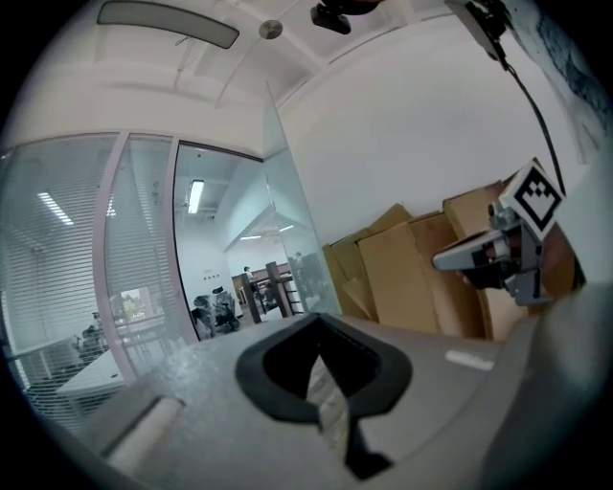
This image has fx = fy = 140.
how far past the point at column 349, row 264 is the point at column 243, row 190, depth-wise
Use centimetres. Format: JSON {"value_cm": 155}
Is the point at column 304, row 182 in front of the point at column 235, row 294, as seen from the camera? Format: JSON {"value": true}
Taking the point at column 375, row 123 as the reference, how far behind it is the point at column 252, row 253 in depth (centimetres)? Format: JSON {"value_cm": 341}
